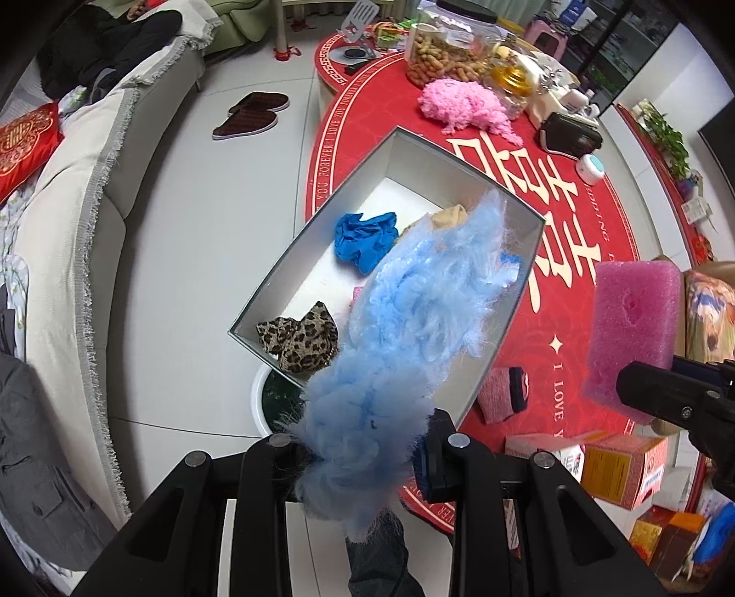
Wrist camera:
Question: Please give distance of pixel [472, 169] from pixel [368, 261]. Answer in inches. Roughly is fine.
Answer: 6

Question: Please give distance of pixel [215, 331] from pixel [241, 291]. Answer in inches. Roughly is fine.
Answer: 5

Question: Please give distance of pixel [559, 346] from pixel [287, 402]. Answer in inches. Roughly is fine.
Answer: 20

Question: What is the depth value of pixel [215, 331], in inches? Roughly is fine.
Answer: 28

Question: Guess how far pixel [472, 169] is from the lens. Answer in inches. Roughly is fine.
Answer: 11

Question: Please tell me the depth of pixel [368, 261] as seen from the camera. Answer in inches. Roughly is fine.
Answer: 12

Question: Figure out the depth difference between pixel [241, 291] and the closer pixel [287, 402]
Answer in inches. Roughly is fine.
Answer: 8

